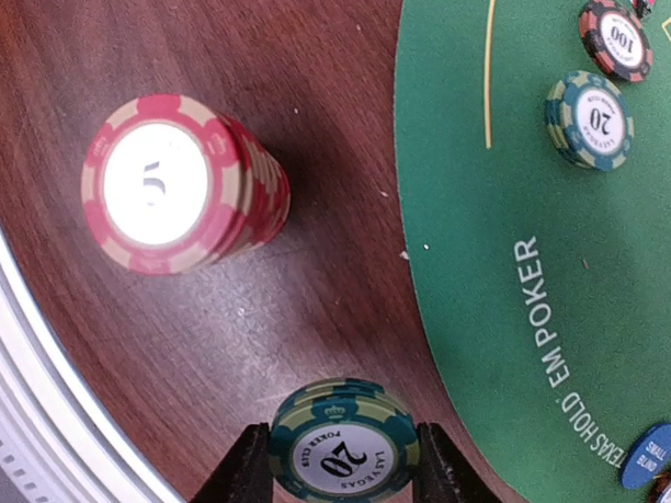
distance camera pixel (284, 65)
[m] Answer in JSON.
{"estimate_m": 0.126}
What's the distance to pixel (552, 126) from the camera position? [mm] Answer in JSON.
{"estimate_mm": 124}
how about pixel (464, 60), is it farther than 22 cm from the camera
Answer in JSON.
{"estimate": false}
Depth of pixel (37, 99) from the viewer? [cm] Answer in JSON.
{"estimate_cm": 12.5}
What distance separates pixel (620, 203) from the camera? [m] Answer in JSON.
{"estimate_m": 0.131}
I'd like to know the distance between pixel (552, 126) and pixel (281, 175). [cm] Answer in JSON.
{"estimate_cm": 10.6}
